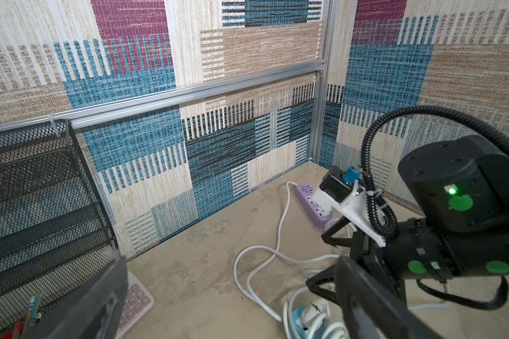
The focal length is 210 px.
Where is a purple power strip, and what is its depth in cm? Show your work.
Pixel: (304, 191)
Edge pixels: (297, 185), (326, 222)
Apparent size = √((326 - 297)² + (222 - 185)²) = 47 px
Real size ≈ 15.3 cm
Distance = focal length · real size / apparent size = 210 · 15.3 / 47 = 68.4 cm
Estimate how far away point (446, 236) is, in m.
0.210
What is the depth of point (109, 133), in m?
0.442
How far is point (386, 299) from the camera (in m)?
0.069
